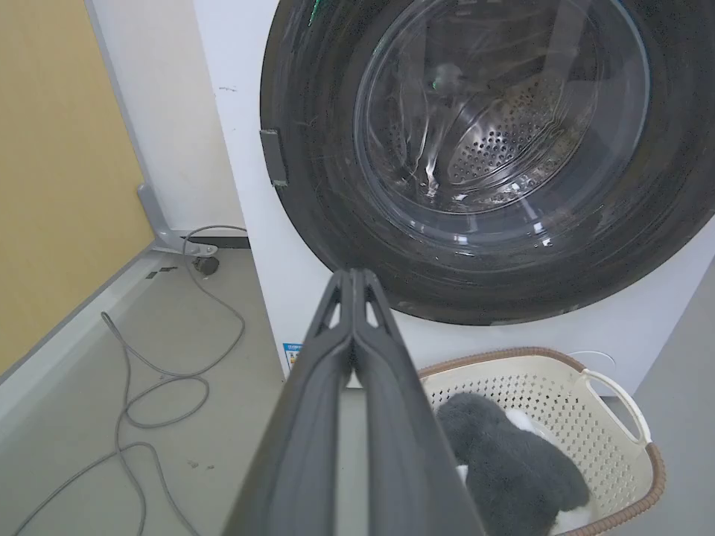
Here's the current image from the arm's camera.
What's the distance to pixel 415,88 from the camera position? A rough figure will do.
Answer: Pixel 415,88 sits about 40 centimeters away.
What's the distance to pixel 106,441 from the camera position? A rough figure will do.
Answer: Pixel 106,441 sits about 66 centimeters away.
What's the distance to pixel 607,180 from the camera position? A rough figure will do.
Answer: Pixel 607,180 sits about 42 centimeters away.
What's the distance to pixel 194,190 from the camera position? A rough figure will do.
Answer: Pixel 194,190 sits about 108 centimeters away.
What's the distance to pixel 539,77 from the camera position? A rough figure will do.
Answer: Pixel 539,77 sits about 38 centimeters away.
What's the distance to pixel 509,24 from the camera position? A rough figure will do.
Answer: Pixel 509,24 sits about 35 centimeters away.
